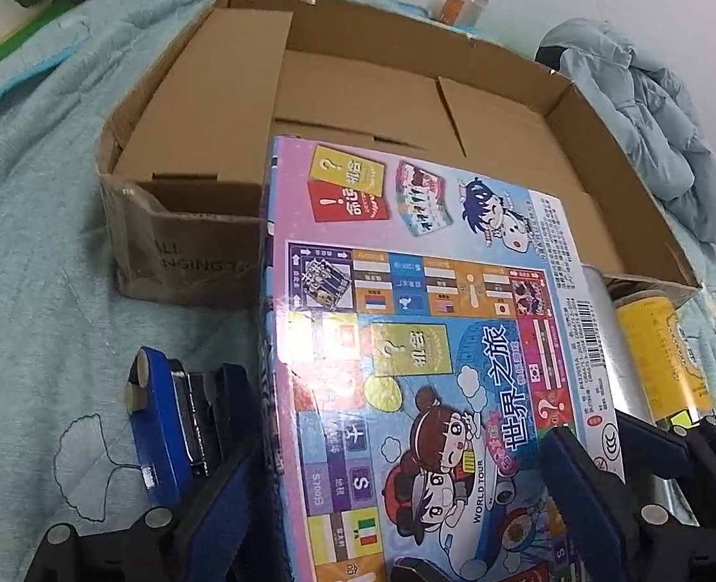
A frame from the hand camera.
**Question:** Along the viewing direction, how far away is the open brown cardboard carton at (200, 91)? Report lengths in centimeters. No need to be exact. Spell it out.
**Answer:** twenty-one centimetres

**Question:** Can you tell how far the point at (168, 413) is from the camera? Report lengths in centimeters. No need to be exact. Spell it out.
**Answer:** thirteen centimetres

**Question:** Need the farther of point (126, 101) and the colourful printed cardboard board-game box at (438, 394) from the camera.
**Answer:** point (126, 101)

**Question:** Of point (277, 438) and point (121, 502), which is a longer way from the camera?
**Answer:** point (121, 502)

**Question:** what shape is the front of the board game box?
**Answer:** rectangular

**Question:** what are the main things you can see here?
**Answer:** board game box, cardboard box, yellow can, puffy grey fabric, gripper parts

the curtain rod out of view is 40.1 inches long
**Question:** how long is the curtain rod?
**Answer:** 40.1 inches

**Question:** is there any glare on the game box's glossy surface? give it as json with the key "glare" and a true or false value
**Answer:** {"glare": true}

